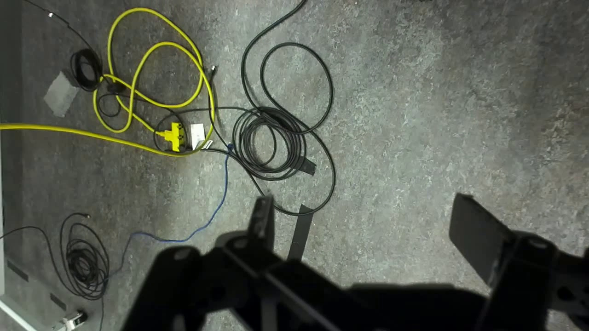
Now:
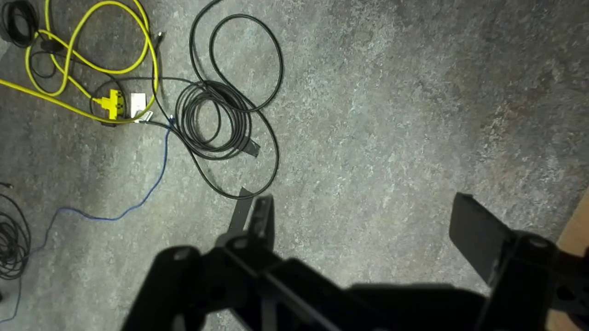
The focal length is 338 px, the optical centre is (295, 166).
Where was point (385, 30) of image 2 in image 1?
[433, 44]
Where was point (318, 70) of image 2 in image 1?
[368, 88]
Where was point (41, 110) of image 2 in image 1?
[110, 145]
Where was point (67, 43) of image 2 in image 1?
[129, 84]
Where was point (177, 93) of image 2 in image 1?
[233, 121]
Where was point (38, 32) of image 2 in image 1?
[103, 76]
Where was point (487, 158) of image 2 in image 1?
[551, 161]
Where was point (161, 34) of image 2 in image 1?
[214, 67]
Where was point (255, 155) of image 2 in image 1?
[311, 173]
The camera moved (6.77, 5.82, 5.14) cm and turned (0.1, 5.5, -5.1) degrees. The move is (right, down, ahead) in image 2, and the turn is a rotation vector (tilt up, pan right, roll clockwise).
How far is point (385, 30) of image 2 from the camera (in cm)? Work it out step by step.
Match in image 1: (433, 44)
Lens distortion: small
With the camera's turn undone = (433, 44) rotated by (-0.1, -5.5, 5.1) degrees = (406, 60)
Parallax in y = 60 - 30 = 30 px
Pixels from centre = 60 - 166 = -106 px
Depth = (focal length * move down - pixels from centre * move ahead) / parallax = (338 * 5.82 - (-106) * 5.14) / 30 = (1967.16 - (-544.84)) / 30 = 2512 / 30 = 83.7 cm
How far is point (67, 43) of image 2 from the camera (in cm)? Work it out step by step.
Match in image 1: (129, 84)
Lens distortion: small
With the camera's turn undone = (129, 84) rotated by (-0.1, -5.5, 5.1) degrees = (95, 64)
Parallax in x = 95 - 67 = 28 px
Pixels from centre = 95 - 295 = -200 px
Depth = (focal length * move right - pixels from centre * move ahead) / parallax = (338 * 6.77 - (-200) * 5.14) / 28 = (2288.26 - (-1028)) / 28 = 3316.26 / 28 = 118.4 cm
